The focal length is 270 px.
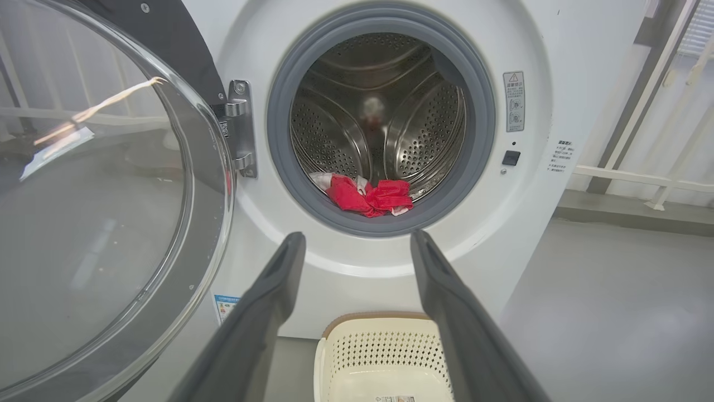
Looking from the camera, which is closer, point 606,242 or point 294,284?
point 294,284

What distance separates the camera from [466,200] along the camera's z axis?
45.4 cm

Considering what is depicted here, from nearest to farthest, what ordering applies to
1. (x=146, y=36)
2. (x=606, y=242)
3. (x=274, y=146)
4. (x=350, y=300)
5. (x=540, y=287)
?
(x=146, y=36)
(x=274, y=146)
(x=350, y=300)
(x=540, y=287)
(x=606, y=242)

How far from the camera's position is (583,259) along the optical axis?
3.428 feet

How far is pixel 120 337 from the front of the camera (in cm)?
24.7

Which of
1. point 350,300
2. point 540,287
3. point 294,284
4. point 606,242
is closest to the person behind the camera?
point 294,284

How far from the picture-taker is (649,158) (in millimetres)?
1323

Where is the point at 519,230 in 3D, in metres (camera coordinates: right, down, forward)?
(0.273, 0.027, 0.457)

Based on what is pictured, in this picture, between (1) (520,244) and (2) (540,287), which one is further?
(2) (540,287)

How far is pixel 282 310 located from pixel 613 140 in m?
1.861

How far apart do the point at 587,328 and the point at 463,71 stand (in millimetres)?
820

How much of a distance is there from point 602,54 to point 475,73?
0.156 meters

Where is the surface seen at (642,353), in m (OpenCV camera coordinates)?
(0.757, 0.370, 0.681)

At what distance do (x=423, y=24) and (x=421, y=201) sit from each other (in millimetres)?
269

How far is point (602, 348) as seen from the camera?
0.689m

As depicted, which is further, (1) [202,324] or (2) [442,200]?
(1) [202,324]

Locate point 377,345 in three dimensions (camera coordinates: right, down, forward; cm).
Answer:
(3.9, 27.7, 57.1)

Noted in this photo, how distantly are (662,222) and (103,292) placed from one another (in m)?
2.055

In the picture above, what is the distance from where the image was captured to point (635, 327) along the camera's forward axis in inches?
29.84

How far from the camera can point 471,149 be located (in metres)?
0.414

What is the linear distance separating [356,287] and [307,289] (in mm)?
95

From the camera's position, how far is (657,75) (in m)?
1.132

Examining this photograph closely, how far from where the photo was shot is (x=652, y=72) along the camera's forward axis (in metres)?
1.133
